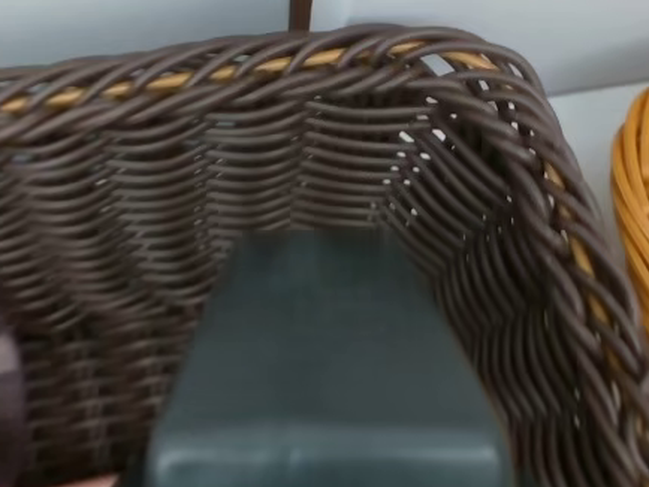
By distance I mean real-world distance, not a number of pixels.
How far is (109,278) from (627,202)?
0.442ft

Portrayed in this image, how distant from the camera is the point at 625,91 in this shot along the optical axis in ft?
1.005

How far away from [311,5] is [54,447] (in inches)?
5.57

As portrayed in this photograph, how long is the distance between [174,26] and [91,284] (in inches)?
2.96

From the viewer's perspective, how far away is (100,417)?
0.845 ft

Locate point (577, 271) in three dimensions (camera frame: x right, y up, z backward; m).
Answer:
(0.051, -0.006, -0.185)

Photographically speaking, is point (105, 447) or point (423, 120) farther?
point (105, 447)

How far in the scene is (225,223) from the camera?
23.7cm

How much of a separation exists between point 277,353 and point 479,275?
0.126 meters

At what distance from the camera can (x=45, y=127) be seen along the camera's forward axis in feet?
0.619

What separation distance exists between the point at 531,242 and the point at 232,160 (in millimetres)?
72

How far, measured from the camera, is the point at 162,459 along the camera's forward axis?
81mm

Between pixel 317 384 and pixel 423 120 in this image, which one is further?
pixel 423 120

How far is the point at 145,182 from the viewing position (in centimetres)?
21.4

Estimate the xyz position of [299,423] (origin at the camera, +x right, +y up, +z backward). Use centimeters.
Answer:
(-0.2, -1.7, -8.3)

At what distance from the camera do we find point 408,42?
0.198 meters

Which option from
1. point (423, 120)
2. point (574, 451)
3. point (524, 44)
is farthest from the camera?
point (524, 44)

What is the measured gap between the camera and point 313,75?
193mm

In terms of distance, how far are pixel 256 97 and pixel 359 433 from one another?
0.398ft

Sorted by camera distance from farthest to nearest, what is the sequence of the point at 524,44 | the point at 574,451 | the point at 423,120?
the point at 524,44, the point at 423,120, the point at 574,451

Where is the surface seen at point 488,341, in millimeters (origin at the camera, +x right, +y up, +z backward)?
(39, -23, -215)

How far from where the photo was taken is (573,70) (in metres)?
0.297

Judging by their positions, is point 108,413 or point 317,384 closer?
point 317,384
